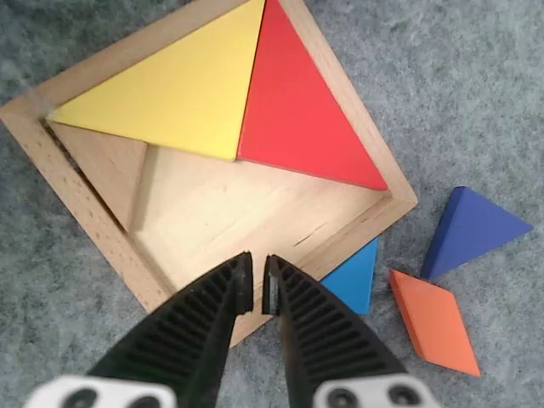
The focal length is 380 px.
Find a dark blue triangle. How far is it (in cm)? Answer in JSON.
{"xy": [471, 229], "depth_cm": 18.5}
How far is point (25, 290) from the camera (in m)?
0.14
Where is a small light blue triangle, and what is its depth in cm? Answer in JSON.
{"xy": [353, 280], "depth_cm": 16.7}
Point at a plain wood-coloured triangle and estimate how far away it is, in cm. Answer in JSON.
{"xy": [106, 169], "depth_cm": 14.6}
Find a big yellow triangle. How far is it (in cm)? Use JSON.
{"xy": [184, 94], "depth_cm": 14.9}
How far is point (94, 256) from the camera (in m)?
0.15
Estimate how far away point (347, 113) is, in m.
0.17
